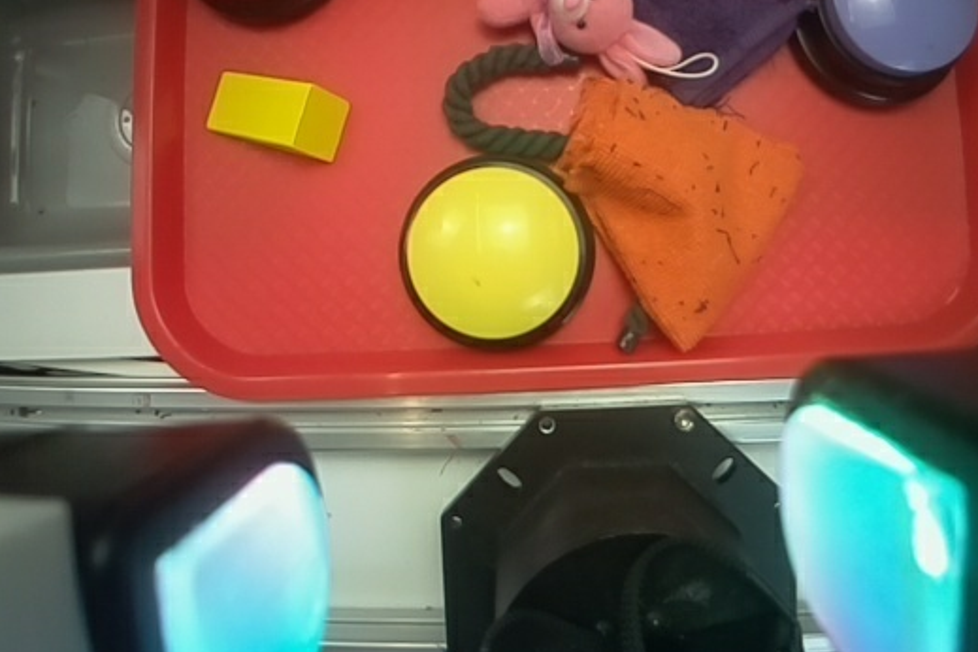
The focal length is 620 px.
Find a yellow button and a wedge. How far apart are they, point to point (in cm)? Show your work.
Yellow button: at (494, 249), depth ≈ 25.4 cm
Wedge: at (279, 115), depth ≈ 27.0 cm
Difference in the image plane ≈ 11.3 cm
Depth difference = 27.0 − 25.4 = 1.6 cm
Straight-line distance = √(difference in the image plane² + depth difference²) = √(11.3² + 1.6²) = 11.4 cm
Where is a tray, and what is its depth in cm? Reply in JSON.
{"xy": [896, 283], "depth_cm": 29.5}
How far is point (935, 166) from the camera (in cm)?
29.8
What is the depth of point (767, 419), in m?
0.29
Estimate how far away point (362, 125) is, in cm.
29.1
